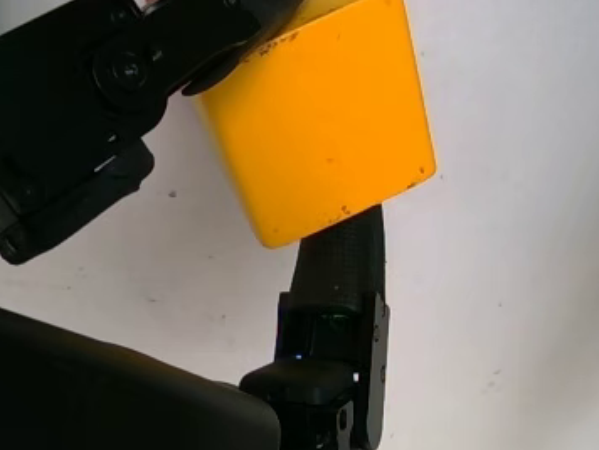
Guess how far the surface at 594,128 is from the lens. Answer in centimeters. 29.8
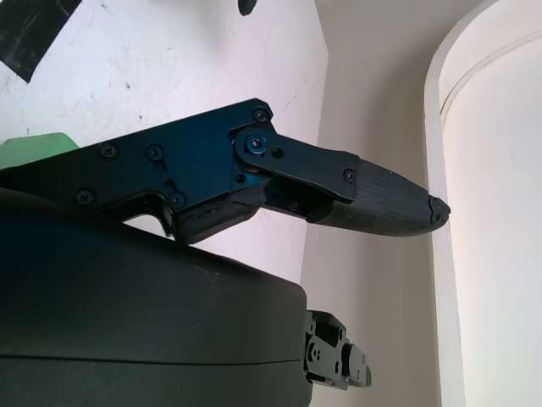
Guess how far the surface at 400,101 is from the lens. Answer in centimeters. 86.1
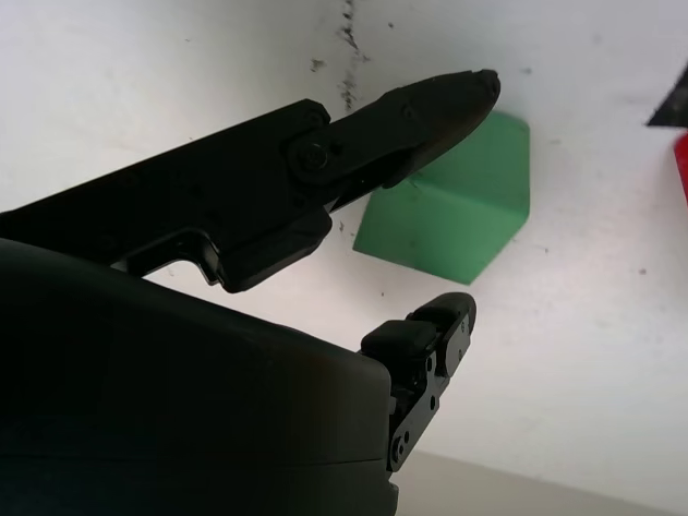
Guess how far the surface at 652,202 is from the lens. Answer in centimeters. 17.0
